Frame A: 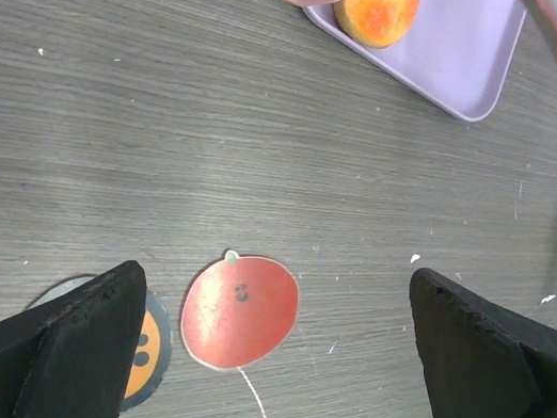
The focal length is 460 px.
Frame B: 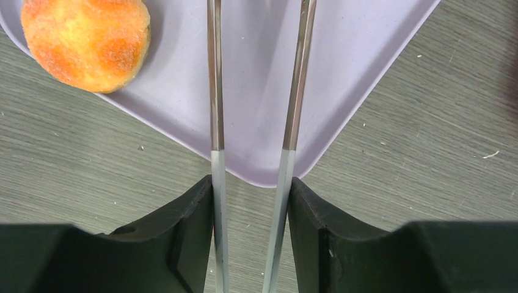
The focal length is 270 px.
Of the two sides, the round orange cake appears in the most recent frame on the left.
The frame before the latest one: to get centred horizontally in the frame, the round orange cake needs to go left.
